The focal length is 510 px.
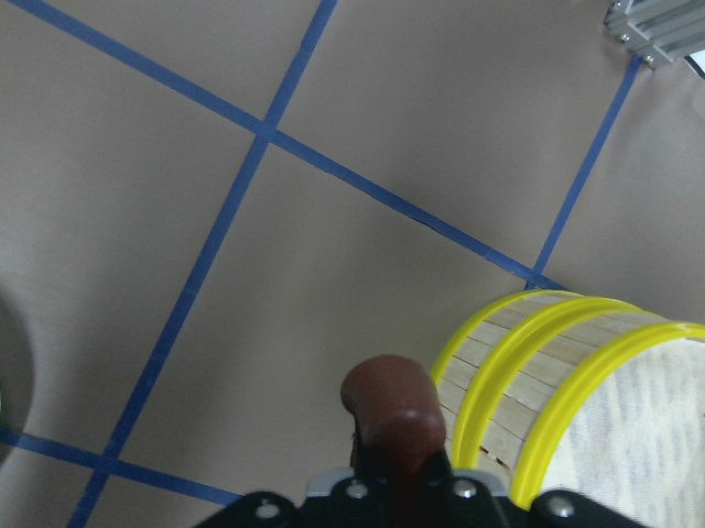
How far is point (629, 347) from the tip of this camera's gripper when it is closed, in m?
0.198

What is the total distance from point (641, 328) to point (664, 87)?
0.870 feet

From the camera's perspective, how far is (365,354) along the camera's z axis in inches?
14.98

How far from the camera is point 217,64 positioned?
33.0cm

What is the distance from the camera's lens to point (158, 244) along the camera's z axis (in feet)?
1.074

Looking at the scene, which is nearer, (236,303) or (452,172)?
(236,303)

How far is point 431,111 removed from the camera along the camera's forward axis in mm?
382

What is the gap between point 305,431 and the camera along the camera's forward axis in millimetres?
369

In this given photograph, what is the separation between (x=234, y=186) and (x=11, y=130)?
130mm

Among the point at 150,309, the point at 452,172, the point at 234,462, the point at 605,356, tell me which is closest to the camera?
the point at 605,356

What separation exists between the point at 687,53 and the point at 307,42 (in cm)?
31.6

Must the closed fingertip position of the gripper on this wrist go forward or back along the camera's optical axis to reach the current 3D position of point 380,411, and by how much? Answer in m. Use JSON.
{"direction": "back", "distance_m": 0.019}

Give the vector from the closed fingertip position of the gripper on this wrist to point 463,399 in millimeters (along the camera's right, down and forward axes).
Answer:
(62, 37, 194)

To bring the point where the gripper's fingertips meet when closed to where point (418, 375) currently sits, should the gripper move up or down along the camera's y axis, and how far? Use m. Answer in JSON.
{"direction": "up", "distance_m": 0.024}

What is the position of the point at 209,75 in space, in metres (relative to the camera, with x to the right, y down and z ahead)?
(-0.095, -0.122, 0.329)

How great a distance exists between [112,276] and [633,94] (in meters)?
0.442

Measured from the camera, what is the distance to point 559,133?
1.380ft

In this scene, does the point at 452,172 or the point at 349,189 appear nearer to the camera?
the point at 349,189

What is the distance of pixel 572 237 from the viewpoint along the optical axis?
43.3cm

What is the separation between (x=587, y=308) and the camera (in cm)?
36.3

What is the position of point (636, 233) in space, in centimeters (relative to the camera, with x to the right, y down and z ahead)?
(25.0, -2.6, 45.6)

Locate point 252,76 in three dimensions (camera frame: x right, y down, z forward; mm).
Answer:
(-69, -124, 338)

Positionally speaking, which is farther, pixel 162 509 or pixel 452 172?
pixel 452 172

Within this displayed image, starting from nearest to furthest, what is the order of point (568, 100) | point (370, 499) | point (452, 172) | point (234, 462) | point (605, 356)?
point (370, 499) < point (605, 356) < point (234, 462) < point (452, 172) < point (568, 100)

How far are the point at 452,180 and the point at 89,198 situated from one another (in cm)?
25.2

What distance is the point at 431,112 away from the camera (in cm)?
38.2

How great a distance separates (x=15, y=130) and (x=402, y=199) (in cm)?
25.0
